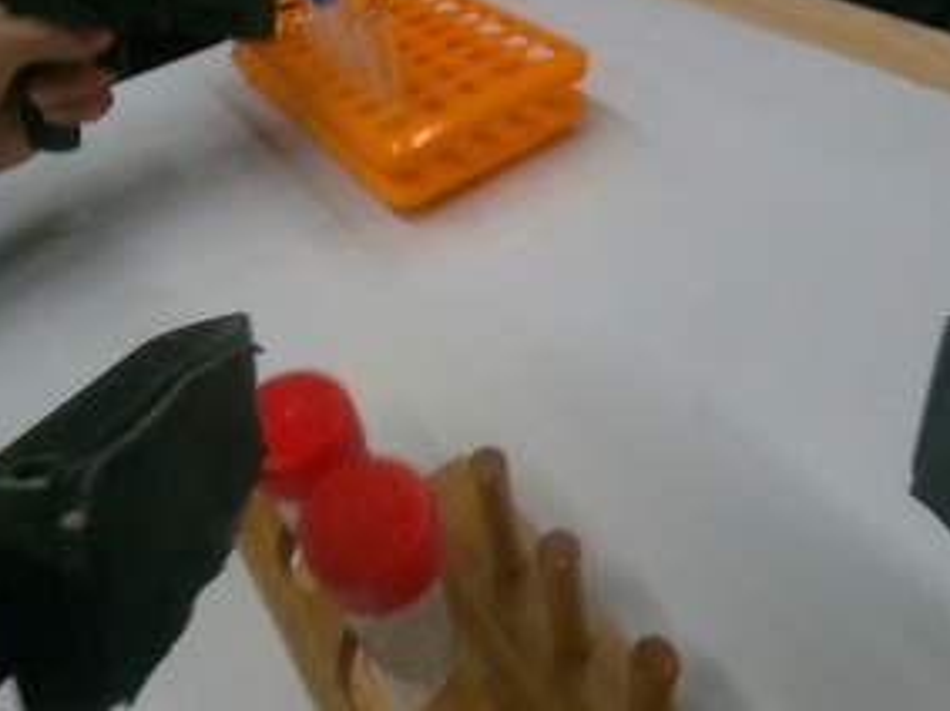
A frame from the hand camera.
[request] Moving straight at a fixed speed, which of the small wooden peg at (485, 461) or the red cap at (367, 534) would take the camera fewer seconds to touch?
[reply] the red cap
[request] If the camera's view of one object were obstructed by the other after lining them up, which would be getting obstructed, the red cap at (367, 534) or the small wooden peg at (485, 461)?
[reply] the small wooden peg
